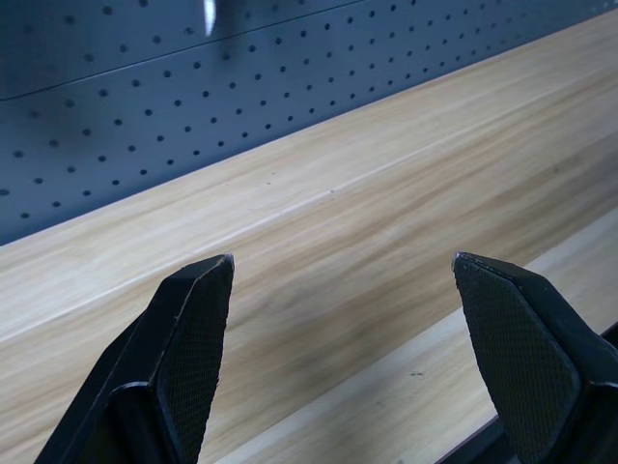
[request] Please give distance of the spot at pixel x=362, y=446 from the spot at pixel x=375, y=241.
A: 215 millimetres
B: 135 millimetres
[reply] B
[request] Could you estimate how far the spot at pixel x=274, y=240 is from the camera?
A: 283 millimetres
B: 429 millimetres
C: 187 millimetres
[reply] A
[request] Camera-to-spot at pixel x=404, y=227 range?
A: 87 millimetres
B: 156 millimetres
C: 280 millimetres
D: 48 millimetres
[reply] C
[request] distance from the spot at pixel x=309, y=178 to the spot at pixel x=412, y=326?
A: 260 millimetres
B: 161 millimetres
[reply] B
[request] Which one's further back, the spot at pixel x=412, y=326 or the spot at pixel x=362, y=446?
A: the spot at pixel x=362, y=446
B: the spot at pixel x=412, y=326
[reply] B
